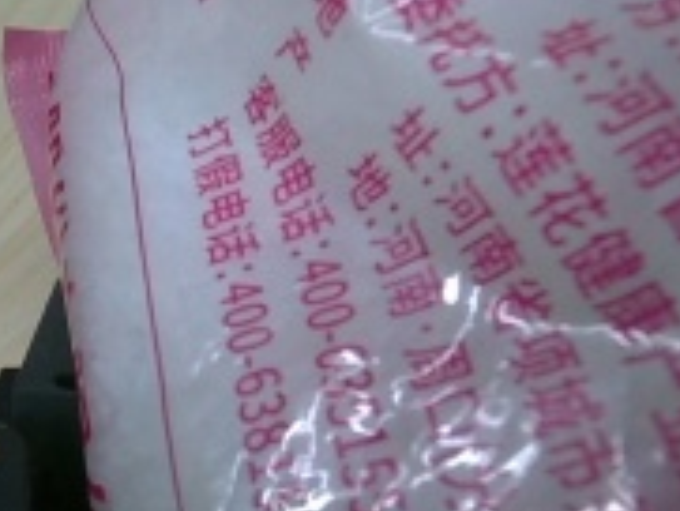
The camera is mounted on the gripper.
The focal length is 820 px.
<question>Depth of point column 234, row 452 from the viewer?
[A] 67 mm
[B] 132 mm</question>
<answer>A</answer>
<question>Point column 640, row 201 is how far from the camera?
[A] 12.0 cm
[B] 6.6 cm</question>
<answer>B</answer>
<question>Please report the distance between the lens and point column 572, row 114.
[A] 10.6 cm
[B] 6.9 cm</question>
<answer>B</answer>
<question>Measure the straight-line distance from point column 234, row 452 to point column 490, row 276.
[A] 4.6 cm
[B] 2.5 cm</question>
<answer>B</answer>
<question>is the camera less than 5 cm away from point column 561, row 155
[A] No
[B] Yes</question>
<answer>A</answer>
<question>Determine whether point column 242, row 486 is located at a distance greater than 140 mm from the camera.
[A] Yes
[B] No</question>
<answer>B</answer>
